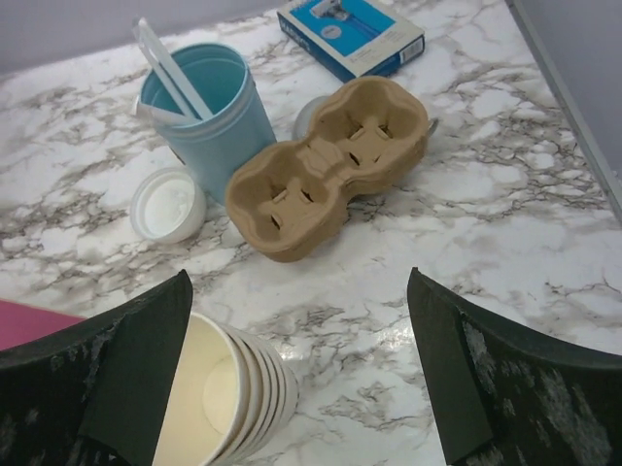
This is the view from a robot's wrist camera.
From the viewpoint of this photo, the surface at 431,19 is 54.4 cm away.
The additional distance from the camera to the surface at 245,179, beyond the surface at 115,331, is 29.6 cm.
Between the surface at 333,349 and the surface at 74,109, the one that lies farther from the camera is the surface at 74,109.
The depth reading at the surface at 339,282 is 41.5 cm.
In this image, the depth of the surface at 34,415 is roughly 6.7 cm.
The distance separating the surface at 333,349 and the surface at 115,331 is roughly 31.6 cm.
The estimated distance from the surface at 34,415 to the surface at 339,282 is 35.7 cm.
